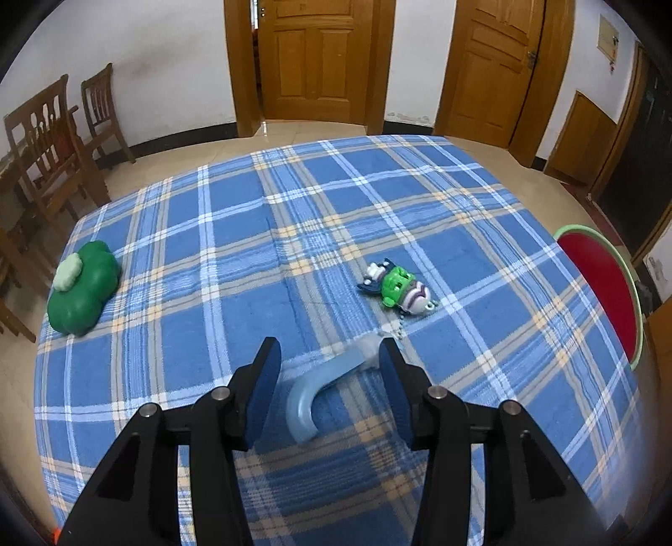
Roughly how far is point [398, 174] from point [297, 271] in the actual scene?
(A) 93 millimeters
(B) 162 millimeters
(B) 162 millimeters
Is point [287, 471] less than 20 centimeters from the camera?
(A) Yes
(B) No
(A) Yes
